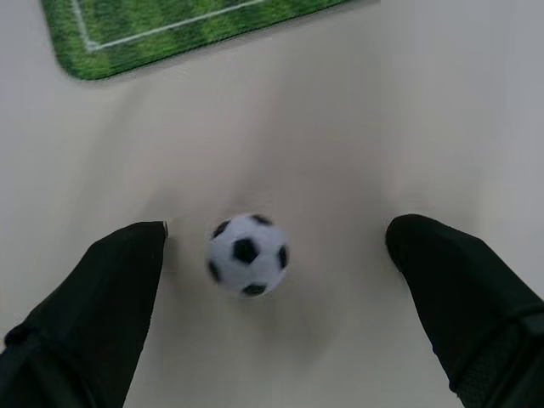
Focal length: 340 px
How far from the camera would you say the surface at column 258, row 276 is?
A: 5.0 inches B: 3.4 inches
B
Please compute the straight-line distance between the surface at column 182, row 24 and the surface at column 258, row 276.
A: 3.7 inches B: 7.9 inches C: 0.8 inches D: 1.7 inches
A
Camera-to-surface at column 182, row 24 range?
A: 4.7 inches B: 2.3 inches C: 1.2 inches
A
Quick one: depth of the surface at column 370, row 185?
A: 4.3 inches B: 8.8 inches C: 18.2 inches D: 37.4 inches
A
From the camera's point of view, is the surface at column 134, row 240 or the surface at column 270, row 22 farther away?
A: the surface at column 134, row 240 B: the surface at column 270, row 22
B
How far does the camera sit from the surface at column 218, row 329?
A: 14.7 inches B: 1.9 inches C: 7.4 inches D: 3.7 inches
D
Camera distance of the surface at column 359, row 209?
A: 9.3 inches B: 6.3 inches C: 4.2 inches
C
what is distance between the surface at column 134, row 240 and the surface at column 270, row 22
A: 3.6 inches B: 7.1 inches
A
